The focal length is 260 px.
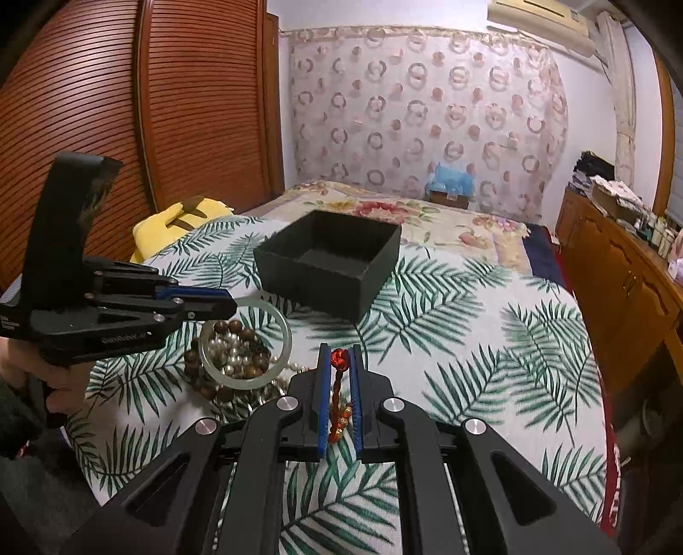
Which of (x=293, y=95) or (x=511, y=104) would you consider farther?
(x=293, y=95)

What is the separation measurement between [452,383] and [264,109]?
1.49 metres

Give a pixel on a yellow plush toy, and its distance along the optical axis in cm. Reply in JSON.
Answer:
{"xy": [179, 222], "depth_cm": 67.8}

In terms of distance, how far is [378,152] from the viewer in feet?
6.37

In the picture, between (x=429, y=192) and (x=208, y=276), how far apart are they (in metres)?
1.86

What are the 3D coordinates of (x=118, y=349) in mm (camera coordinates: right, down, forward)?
(-112, 31, 95)

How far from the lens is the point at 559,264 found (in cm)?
85.9

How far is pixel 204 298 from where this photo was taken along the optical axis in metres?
0.17

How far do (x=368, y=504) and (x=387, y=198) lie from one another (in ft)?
4.67

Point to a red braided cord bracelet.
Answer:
(337, 384)

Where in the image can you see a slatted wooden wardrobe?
(128, 107)

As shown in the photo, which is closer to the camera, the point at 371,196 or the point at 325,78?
the point at 371,196

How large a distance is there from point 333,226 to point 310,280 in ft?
0.42

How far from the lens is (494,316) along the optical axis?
10.19 inches

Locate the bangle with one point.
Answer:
(280, 329)

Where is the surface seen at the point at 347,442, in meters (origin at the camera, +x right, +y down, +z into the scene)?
(0.005, 0.111, 0.166)

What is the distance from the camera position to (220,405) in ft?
0.60

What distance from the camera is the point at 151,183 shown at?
0.73 m

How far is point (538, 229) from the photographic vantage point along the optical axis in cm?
109.9

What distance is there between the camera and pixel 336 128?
1.94m

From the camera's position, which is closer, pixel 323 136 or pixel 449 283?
pixel 449 283
